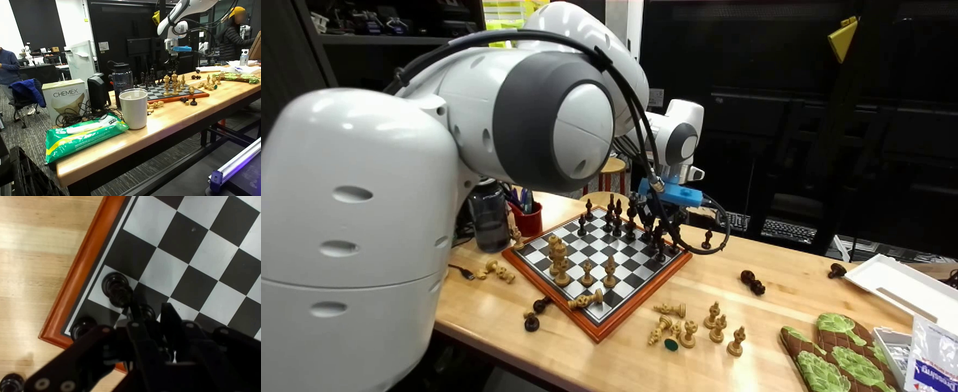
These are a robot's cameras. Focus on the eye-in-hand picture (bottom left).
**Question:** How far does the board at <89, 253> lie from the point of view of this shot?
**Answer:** around 7.8 inches

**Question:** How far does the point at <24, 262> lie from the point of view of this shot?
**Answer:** around 8.0 inches

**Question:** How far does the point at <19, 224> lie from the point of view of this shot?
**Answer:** around 7.7 inches

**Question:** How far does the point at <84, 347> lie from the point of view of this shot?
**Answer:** around 3.9 inches

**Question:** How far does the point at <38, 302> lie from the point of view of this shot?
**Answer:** around 8.5 inches

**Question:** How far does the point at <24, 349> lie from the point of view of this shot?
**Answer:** around 8.9 inches

